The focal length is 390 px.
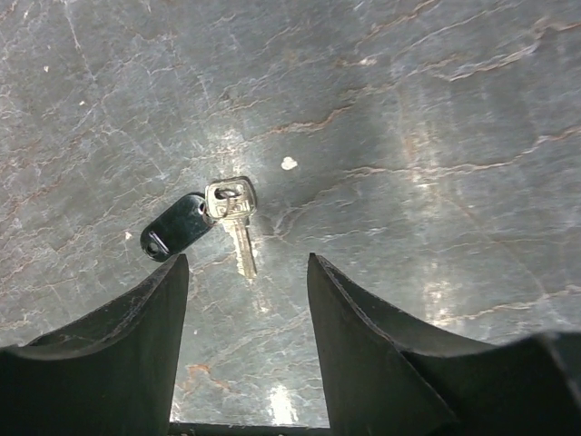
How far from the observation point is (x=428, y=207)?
18.2 cm

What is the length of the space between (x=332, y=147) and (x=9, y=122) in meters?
0.177

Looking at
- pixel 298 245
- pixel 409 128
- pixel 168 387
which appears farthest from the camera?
pixel 298 245

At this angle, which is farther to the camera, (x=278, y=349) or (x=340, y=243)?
(x=278, y=349)

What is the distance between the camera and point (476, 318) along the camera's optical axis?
0.192m

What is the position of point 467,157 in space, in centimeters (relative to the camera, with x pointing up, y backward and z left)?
(2.6, -17.4, -7.5)

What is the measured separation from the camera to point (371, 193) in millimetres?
184

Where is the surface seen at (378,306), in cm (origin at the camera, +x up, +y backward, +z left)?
(-2.1, -9.6, -2.1)

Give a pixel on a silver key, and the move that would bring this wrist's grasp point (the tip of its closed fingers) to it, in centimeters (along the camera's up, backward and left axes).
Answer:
(237,228), offset (1.3, -4.5, 1.0)

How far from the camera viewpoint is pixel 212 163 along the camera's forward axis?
19.1 centimetres

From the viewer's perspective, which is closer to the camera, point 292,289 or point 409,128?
point 409,128

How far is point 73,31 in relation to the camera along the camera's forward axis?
184mm

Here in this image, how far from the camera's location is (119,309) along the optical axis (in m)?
0.089

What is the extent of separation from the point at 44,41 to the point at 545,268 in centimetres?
26.2

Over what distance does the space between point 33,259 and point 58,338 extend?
188 millimetres

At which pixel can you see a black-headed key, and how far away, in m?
(174, 228), 0.201 m

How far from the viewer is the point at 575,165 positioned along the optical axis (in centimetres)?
16.9

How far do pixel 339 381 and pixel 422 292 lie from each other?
0.110 meters

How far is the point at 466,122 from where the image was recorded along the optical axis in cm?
17.1
